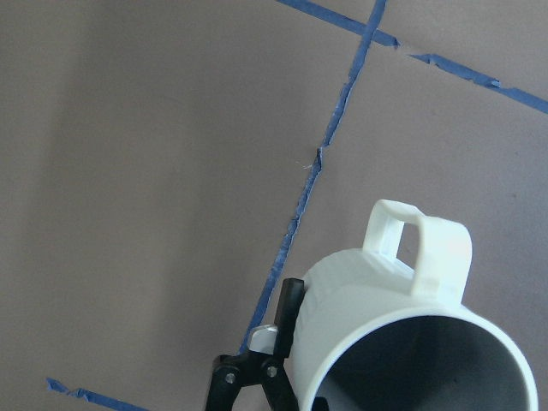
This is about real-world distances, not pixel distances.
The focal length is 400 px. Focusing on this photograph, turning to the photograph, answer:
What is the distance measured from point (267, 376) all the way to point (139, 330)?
8.86 inches

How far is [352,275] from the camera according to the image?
0.189 meters

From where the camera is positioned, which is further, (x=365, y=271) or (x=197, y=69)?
(x=197, y=69)

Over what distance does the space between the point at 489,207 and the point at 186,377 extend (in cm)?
32.0

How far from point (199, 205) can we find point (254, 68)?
12.9 cm

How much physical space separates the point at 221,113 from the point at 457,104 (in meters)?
0.209

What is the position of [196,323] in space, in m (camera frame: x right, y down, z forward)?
(-0.071, 0.106, 0.365)

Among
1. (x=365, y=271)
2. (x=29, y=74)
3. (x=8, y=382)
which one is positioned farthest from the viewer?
(x=8, y=382)

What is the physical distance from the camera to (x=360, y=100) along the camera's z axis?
1.145 ft

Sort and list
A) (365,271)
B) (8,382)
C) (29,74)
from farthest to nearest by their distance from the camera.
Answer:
(8,382) > (29,74) > (365,271)

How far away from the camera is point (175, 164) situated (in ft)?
1.143

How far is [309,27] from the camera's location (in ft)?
1.117

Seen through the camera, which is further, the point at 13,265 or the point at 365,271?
the point at 13,265

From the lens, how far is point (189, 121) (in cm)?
34.5

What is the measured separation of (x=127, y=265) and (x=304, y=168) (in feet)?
0.592

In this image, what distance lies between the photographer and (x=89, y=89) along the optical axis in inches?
13.32

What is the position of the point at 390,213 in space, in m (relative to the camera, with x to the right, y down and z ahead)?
(0.061, 0.003, 0.211)

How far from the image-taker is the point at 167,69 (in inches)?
13.36

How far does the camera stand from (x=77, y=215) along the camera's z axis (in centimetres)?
34.9

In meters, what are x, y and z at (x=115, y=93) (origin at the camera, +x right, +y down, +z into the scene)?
(-0.136, -0.097, 0.340)

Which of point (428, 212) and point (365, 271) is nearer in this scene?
point (365, 271)

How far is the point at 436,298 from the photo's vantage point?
15.7 centimetres

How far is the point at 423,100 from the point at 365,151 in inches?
2.65
